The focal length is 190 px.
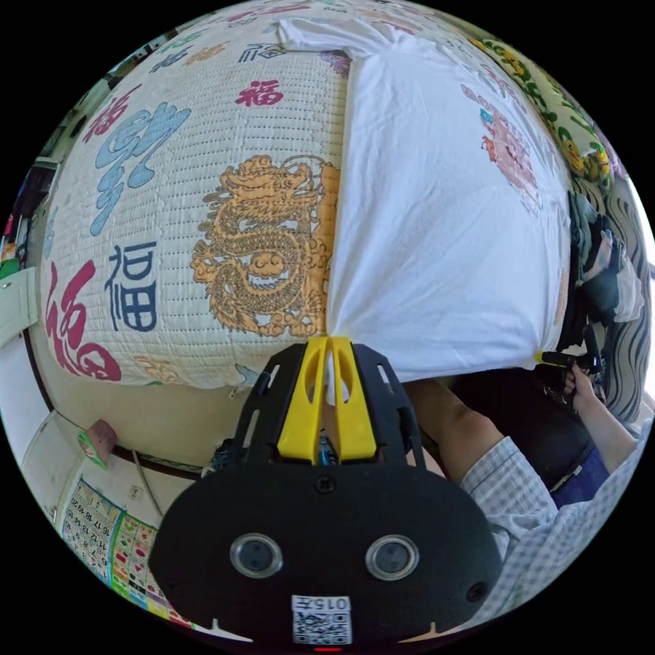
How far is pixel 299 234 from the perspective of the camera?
0.12 meters

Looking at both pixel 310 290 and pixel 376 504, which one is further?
pixel 310 290

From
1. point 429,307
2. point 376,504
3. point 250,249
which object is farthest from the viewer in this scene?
point 429,307

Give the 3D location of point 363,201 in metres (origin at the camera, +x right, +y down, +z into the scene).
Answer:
(0.024, -0.095, 0.116)

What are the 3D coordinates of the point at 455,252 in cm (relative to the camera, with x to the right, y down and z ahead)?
(11.2, -7.4, 14.0)

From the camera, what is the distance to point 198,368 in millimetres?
135

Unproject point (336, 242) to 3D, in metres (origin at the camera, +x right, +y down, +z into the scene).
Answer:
(0.005, -0.063, 0.123)

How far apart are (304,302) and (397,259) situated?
0.08 metres

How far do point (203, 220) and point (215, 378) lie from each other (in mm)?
127

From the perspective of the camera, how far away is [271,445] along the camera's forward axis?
6.2cm

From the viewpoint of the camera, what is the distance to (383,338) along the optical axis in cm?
15.3

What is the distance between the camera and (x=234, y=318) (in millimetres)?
124

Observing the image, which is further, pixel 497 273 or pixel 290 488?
pixel 497 273

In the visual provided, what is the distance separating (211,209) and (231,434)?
0.78m

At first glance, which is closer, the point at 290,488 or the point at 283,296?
the point at 290,488

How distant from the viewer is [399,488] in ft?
0.14

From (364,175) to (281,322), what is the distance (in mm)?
124

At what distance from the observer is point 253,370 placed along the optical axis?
0.478 ft

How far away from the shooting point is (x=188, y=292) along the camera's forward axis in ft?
0.36

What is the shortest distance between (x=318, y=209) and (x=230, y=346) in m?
0.12

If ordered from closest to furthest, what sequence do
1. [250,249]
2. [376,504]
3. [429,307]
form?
[376,504]
[250,249]
[429,307]

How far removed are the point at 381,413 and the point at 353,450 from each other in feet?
0.06

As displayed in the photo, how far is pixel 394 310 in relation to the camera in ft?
0.47
